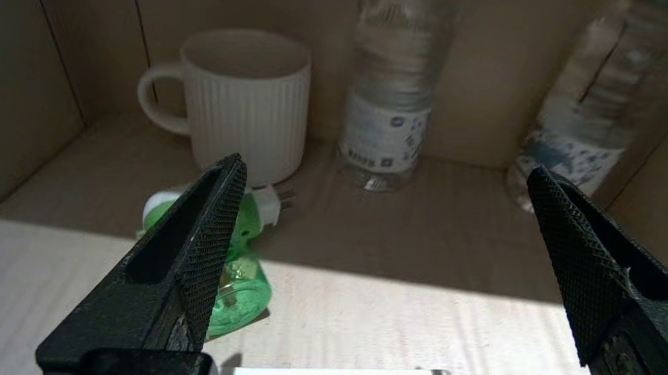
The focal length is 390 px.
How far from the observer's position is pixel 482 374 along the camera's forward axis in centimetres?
22.4

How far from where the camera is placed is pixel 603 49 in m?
0.248

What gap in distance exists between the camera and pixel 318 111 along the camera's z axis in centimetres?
35.5

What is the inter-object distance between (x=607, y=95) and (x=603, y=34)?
40 mm

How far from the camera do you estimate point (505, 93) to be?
332 mm

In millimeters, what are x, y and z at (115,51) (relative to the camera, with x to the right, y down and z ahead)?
(-183, -115, 336)

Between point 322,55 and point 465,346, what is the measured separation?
245 millimetres

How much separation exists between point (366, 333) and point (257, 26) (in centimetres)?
25.1

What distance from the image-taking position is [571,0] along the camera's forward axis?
283 millimetres

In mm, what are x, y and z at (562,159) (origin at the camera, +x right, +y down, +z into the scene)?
(174, -22, 288)

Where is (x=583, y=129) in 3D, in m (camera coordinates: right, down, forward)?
(0.181, -0.042, 0.272)

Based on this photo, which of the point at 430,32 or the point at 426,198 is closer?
the point at 430,32

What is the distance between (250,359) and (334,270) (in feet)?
0.272

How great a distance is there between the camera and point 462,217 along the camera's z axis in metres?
0.326

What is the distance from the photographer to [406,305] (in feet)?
0.854

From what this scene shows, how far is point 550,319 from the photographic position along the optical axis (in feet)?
0.837

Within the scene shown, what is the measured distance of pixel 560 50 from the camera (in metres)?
0.305

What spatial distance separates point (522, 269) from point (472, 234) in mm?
46

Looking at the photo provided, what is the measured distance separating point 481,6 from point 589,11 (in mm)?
81
